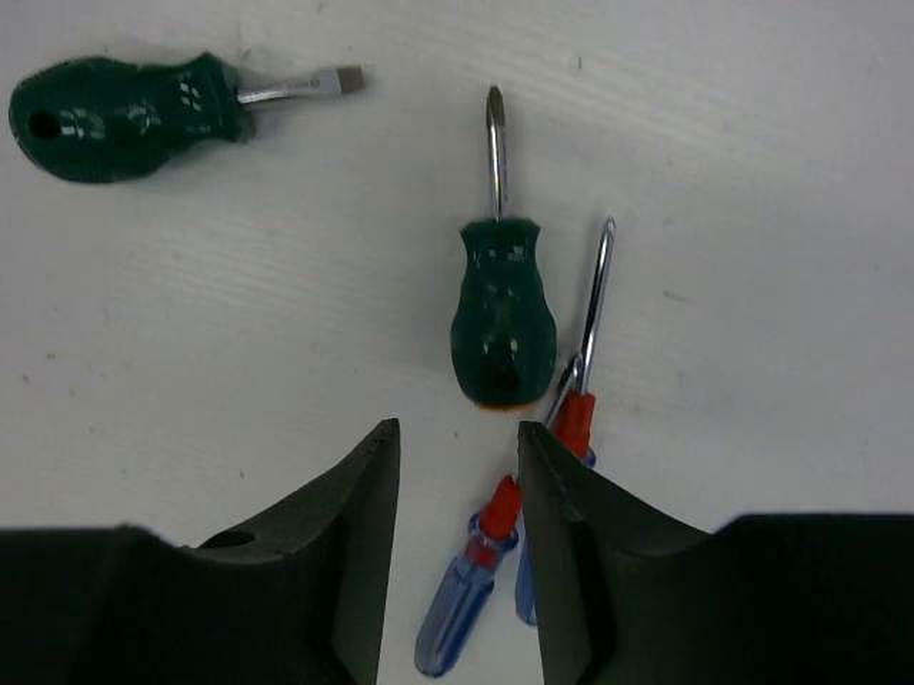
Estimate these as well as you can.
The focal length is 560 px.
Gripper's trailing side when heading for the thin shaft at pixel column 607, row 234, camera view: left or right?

left

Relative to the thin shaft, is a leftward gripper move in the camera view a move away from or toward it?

away from

